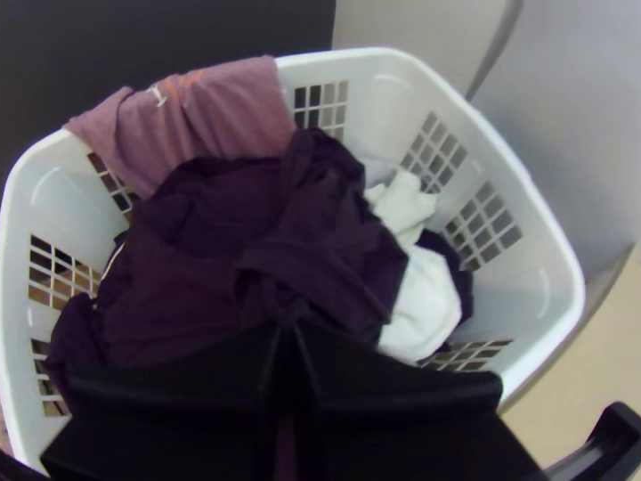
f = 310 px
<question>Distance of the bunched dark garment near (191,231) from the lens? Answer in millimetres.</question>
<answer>310 millimetres</answer>
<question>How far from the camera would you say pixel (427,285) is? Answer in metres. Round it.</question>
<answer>0.24 metres</answer>
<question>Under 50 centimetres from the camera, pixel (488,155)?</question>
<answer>yes</answer>
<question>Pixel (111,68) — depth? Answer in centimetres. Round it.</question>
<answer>62 centimetres</answer>
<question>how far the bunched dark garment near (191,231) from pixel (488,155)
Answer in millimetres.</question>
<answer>346 millimetres</answer>
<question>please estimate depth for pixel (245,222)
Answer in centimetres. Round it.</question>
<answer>32 centimetres</answer>
